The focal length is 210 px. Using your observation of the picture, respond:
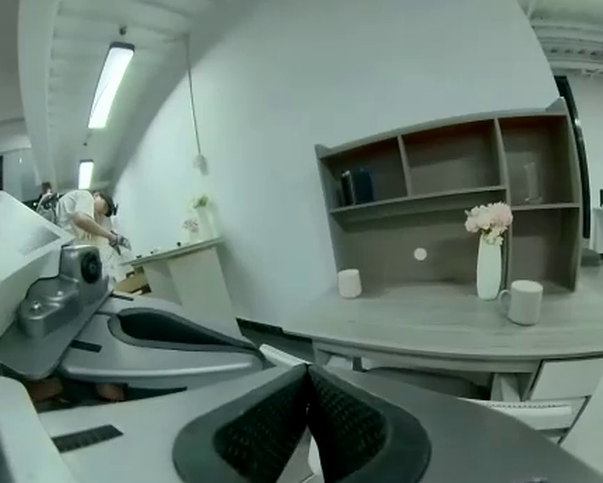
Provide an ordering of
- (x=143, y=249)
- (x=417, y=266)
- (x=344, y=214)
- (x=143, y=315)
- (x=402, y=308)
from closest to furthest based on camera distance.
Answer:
(x=143, y=315) → (x=402, y=308) → (x=417, y=266) → (x=344, y=214) → (x=143, y=249)

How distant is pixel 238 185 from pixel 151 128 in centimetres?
156.8

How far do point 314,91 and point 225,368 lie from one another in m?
1.099

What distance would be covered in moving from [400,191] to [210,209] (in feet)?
4.157

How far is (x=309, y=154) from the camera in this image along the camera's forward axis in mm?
964

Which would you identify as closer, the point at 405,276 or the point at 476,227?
the point at 476,227

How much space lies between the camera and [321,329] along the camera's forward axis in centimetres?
58.6

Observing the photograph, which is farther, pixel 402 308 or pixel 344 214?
pixel 344 214

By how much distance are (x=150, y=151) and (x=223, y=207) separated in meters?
1.404

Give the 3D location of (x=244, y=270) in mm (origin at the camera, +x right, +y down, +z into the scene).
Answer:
(-391, 196, 1397)

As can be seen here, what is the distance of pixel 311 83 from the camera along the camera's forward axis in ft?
2.885

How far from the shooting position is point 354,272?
30.50 inches

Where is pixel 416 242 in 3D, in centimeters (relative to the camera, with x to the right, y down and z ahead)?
(45.4, -0.1, 77.0)

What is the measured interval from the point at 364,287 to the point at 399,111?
718 mm

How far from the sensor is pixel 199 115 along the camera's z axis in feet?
4.535

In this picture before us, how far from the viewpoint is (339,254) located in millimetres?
850

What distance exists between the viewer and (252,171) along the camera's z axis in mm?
1184

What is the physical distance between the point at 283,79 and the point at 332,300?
1.094m

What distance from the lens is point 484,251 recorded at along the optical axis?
0.501 meters

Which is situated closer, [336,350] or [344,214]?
[336,350]

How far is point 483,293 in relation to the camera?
0.515 metres

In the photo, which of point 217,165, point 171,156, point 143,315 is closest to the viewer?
point 143,315

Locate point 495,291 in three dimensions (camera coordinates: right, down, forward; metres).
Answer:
(0.596, 0.140, 0.488)
